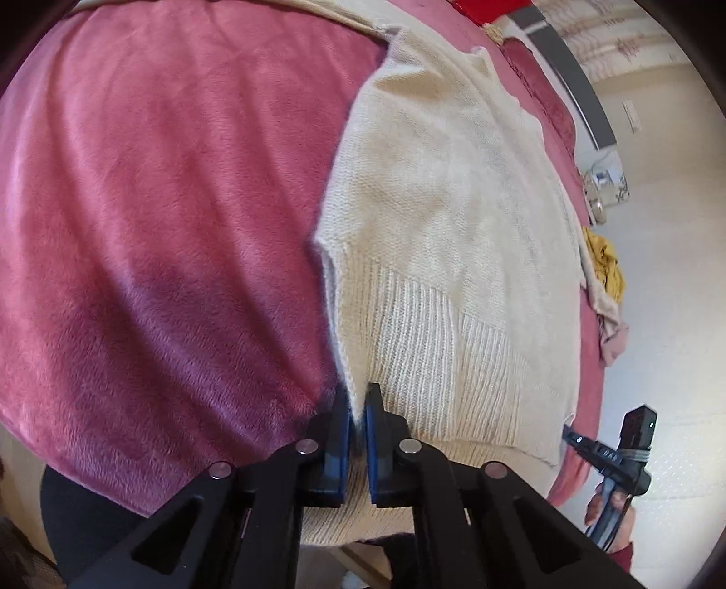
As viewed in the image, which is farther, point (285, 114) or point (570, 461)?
point (570, 461)

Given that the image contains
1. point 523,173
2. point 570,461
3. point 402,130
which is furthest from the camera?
point 570,461

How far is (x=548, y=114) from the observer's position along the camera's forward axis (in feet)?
2.990

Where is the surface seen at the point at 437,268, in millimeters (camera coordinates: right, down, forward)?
(42, -24, 142)

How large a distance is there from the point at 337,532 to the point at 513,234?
247mm

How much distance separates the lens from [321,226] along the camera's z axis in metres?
0.107

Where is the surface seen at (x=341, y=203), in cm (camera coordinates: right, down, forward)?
(-0.7, -4.7, 11.1)

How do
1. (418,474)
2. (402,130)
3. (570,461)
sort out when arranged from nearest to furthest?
(418,474)
(402,130)
(570,461)

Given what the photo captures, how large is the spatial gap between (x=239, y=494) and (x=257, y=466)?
1.1 cm

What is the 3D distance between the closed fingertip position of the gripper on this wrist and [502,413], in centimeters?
11.6

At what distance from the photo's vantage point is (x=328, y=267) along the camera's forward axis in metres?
0.108

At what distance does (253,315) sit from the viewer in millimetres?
93

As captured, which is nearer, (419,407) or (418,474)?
(418,474)

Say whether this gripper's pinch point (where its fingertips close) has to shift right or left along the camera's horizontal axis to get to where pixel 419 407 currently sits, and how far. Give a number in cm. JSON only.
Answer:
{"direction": "right", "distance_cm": 3.0}

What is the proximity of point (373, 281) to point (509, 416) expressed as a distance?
0.495 ft

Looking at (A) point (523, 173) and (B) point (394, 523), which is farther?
(A) point (523, 173)

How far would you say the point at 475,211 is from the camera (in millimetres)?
170

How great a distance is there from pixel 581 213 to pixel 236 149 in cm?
104.3

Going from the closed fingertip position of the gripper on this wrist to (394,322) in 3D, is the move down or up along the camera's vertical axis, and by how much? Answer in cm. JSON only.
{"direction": "up", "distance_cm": 3.1}

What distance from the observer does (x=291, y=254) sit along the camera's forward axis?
103 mm

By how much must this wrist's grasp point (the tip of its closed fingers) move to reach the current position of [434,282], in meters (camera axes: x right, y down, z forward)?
(0.040, -0.051, 0.008)

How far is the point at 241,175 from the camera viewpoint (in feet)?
0.300

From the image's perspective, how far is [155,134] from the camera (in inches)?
2.72

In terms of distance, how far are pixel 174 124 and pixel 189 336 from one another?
0.085 metres

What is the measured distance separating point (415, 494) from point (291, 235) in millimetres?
99

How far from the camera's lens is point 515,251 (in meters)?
0.204

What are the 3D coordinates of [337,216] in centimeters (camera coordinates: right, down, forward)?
(-0.8, -4.0, 11.0)
